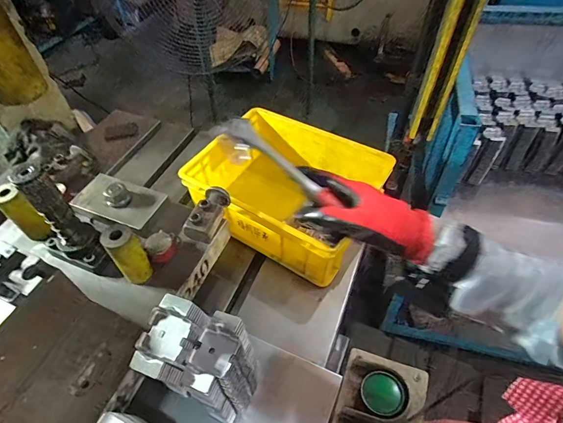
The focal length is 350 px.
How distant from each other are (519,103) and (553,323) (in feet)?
3.64

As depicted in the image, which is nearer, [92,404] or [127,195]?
[92,404]

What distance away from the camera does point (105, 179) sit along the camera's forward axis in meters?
0.63

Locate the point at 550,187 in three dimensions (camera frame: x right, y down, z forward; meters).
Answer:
(0.858, -0.077, 1.159)

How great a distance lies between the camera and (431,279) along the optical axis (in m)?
0.40

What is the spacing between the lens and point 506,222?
110.5 centimetres

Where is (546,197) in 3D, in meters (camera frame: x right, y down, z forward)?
(0.832, -0.046, 1.141)

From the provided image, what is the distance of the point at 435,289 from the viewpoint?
40.2 centimetres

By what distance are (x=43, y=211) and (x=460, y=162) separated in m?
0.82

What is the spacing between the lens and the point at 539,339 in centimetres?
38.3

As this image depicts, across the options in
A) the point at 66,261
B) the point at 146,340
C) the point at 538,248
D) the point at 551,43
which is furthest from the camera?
the point at 551,43

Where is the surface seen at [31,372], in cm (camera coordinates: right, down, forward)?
(-31.3, 20.0, 42.1)

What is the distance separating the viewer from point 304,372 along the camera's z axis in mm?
552

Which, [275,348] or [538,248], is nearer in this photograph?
[275,348]

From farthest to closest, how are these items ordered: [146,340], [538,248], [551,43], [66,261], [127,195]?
1. [551,43]
2. [538,248]
3. [127,195]
4. [66,261]
5. [146,340]

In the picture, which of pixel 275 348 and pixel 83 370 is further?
pixel 275 348

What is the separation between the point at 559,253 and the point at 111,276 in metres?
1.19

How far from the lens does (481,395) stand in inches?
22.44

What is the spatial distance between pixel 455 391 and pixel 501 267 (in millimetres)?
336

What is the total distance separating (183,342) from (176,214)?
9.94 inches

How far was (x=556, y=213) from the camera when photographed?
3.636ft

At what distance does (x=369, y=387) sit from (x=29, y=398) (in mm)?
518

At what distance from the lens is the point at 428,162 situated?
1190mm
